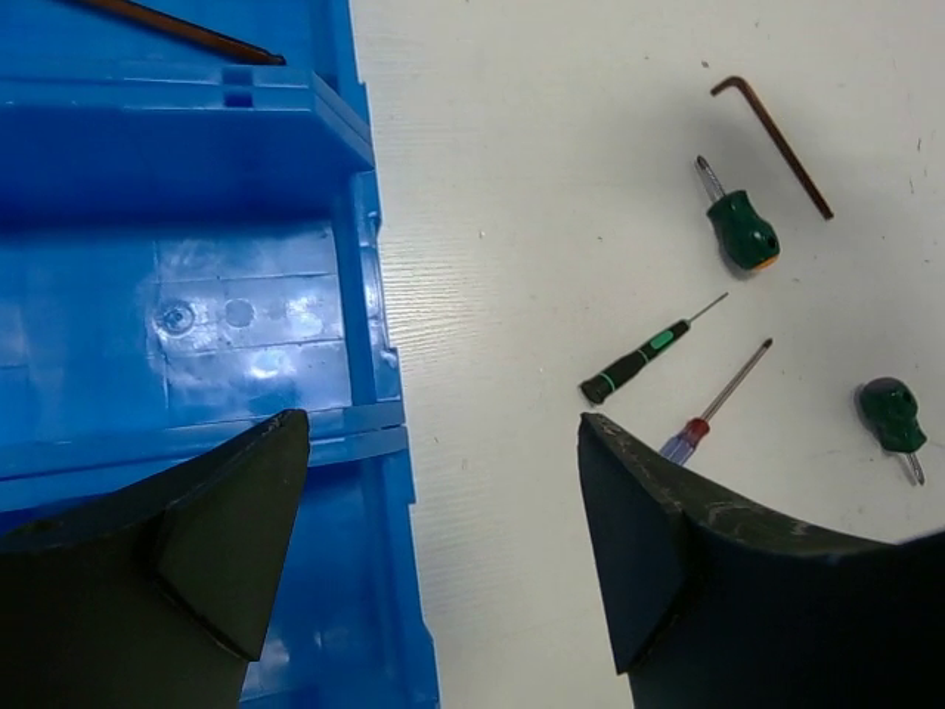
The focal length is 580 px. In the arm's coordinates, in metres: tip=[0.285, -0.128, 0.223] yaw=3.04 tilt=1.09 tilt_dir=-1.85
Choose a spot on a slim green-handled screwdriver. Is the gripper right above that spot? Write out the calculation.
Slim green-handled screwdriver: at (601, 384)
Spot straight below the gripper: (367, 440)
Error right in the picture ≈ 0.167 m
Error up in the picture ≈ 0.042 m
Picture right, in the arm's axes = (cos(yaw), sin(yaw)) = (cos(3.04), sin(3.04)) = (-0.995, 0.101)
Picture up, in the arm's axes = (-sin(yaw), cos(yaw)) = (-0.101, -0.995)
Move = error right × picture right + error up × picture up = 0.167 × (-0.995, 0.101) + 0.042 × (-0.101, -0.995) = (-0.170, -0.025) m
Goal = tip + move = (0.285, -0.128) + (-0.170, -0.025) = (0.115, -0.153) m
Distance to move = √((-0.170)² + (-0.025)²) = 0.172 m
Lined up (within 0.02 m)? 0.172 ≥ 0.02, so no
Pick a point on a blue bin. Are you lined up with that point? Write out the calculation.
Blue bin: at (192, 294)
Spot straight below the gripper: (367, 440)
Error right in the picture ≈ -0.089 m
Error up in the picture ≈ 0.085 m
Picture right, in the arm's axes = (cos(yaw), sin(yaw)) = (cos(3.04), sin(3.04)) = (-0.995, 0.101)
Picture up, in the arm's axes = (-sin(yaw), cos(yaw)) = (-0.101, -0.995)
Move = error right × picture right + error up × picture up = -0.089 × (-0.995, 0.101) + 0.085 × (-0.101, -0.995) = (0.080, -0.094) m
Goal = tip + move = (0.285, -0.128) + (0.080, -0.094) = (0.365, -0.222) m
Distance to move = √(0.080² + (-0.094)²) = 0.123 m
Lined up (within 0.02 m)? 0.123 ≥ 0.02, so no
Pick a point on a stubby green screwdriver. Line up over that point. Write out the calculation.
Stubby green screwdriver: at (888, 405)
Spot straight below the gripper: (367, 440)
Error right in the picture ≈ 0.409 m
Error up in the picture ≈ 0.034 m
Picture right, in the arm's axes = (cos(yaw), sin(yaw)) = (cos(3.04), sin(3.04)) = (-0.995, 0.101)
Picture up, in the arm's axes = (-sin(yaw), cos(yaw)) = (-0.101, -0.995)
Move = error right × picture right + error up × picture up = 0.409 × (-0.995, 0.101) + 0.034 × (-0.101, -0.995) = (-0.410, 0.007) m
Goal = tip + move = (0.285, -0.128) + (-0.410, 0.007) = (-0.125, -0.121) m
Distance to move = √((-0.410)² + 0.007²) = 0.410 m
Lined up before the move (within 0.02 m)? 0.410 ≥ 0.02, so no
